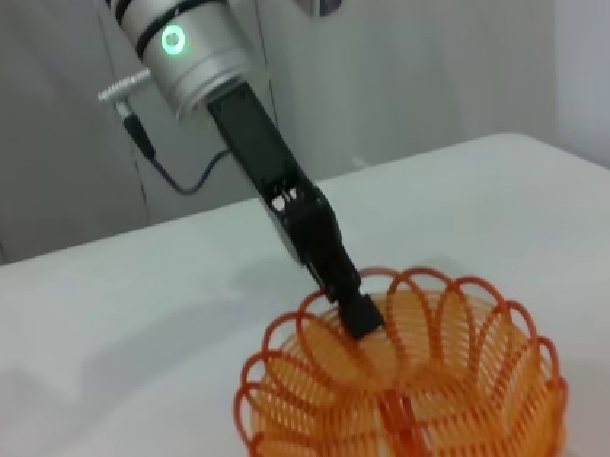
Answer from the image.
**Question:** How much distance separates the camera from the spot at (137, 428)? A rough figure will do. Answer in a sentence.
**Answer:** The depth of the spot at (137, 428) is 50cm.

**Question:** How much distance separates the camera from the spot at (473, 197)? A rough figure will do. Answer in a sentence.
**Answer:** The depth of the spot at (473, 197) is 74cm.

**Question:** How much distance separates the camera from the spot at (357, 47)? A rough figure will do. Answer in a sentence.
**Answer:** The depth of the spot at (357, 47) is 140cm.

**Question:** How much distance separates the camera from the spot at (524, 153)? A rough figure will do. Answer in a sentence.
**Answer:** The depth of the spot at (524, 153) is 81cm.

